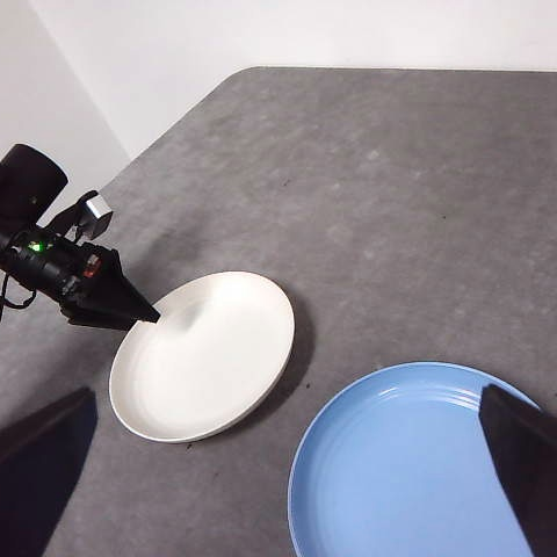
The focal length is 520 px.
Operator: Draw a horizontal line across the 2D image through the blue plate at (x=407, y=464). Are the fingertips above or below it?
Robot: The fingertips appear above the blue plate at (x=407, y=464) in the 2D image.
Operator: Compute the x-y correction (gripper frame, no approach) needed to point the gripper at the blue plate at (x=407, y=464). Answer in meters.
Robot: You'd move 0.091 m right and 0.205 m down.
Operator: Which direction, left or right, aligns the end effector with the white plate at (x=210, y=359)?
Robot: Left.
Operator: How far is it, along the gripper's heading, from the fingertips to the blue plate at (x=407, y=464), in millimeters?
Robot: Approximately 215 mm.
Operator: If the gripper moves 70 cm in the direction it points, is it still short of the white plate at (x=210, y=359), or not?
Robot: no
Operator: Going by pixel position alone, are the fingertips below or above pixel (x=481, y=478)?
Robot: The fingertips appear above pixel (x=481, y=478) in the photo.
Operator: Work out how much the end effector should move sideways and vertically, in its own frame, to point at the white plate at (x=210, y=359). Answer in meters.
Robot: You'd move 0.079 m left and 0.201 m down.
